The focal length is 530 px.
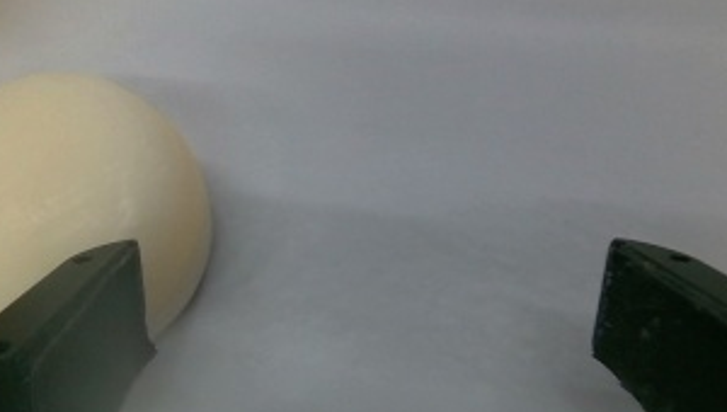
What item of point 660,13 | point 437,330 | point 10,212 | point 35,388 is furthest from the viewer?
point 660,13

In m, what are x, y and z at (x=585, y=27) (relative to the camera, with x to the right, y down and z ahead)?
(0.060, -0.048, 0.151)

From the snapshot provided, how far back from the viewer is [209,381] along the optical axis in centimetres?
12.4

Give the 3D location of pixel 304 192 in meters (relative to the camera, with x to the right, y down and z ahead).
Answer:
(-0.016, -0.003, 0.139)

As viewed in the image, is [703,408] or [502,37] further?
[502,37]

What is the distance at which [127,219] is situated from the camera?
103 millimetres

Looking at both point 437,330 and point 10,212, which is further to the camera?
point 437,330

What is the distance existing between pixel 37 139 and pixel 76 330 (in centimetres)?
5.9

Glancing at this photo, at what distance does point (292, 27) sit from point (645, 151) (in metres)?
0.102

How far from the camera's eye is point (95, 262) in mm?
79

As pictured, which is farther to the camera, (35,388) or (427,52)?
(427,52)

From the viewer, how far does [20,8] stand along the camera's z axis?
17.2cm

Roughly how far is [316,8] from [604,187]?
0.095 meters

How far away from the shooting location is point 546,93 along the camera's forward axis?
14.4 centimetres

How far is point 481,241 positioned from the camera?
0.132 m

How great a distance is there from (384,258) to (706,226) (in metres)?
0.075

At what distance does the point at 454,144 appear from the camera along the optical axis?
14.1cm

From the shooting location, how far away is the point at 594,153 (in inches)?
5.41

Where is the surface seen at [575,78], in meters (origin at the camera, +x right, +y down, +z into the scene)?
(0.055, -0.033, 0.145)

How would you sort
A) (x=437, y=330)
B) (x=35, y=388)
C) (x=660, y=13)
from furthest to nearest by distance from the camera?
(x=660, y=13)
(x=437, y=330)
(x=35, y=388)

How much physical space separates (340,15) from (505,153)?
64 mm

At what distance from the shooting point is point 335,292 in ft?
0.424

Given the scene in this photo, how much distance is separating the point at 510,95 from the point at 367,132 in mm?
39
